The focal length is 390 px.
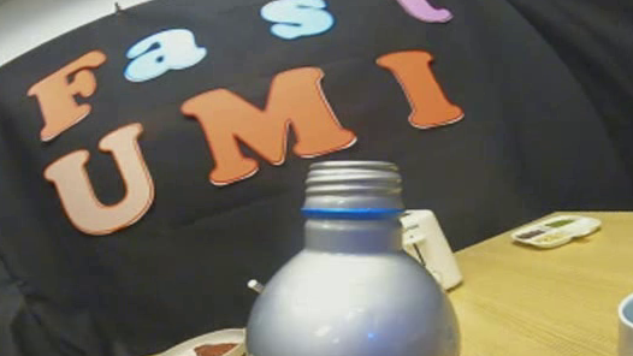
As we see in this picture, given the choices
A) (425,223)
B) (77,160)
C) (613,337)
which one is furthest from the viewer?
(77,160)

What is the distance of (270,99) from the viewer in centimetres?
80.3

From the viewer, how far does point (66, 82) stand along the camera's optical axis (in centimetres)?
80.0

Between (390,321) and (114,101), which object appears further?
(114,101)

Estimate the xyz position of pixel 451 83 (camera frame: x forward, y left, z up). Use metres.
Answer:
(0.827, -0.292, 0.255)

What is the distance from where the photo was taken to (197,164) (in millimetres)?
784

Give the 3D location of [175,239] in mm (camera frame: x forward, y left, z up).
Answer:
(766, 292, -135)

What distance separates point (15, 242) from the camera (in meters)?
0.740

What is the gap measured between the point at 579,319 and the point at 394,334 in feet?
1.030

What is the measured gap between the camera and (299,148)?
2.600 ft

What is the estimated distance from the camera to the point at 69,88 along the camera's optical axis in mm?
799

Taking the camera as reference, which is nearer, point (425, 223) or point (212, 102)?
point (425, 223)

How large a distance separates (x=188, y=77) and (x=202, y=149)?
194 millimetres

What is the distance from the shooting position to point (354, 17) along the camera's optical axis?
0.836 metres

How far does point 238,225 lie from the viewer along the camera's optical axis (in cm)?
77.3

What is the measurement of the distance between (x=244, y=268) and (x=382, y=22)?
0.692m

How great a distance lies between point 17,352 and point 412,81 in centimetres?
113.5
